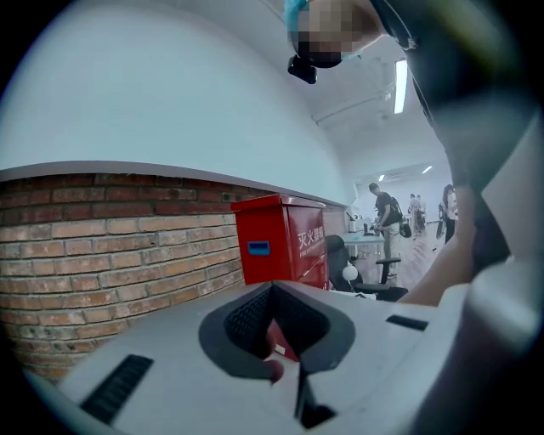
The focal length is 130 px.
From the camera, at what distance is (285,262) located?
295mm

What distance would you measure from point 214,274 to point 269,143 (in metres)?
0.769

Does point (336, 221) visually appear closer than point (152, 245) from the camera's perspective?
No

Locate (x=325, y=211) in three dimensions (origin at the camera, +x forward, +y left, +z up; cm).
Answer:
(175.8, -78.0, 10.5)

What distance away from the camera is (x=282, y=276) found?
0.991 ft

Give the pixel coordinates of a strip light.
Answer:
(399,86)

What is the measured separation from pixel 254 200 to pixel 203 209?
326mm

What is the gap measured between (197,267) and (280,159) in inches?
29.85

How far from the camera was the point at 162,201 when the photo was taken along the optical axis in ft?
1.310

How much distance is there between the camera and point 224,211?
0.601 meters

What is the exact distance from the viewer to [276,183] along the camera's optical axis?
0.721m

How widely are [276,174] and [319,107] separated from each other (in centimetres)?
192.5

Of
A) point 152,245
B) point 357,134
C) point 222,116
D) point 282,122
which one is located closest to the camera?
point 152,245

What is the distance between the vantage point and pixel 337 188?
1913mm

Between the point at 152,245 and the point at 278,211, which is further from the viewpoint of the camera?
the point at 152,245

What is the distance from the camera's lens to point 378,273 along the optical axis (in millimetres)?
1957

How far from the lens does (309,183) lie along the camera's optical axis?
1089 millimetres

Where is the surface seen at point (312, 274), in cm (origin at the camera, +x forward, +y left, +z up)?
(39.3, -13.7, -18.7)
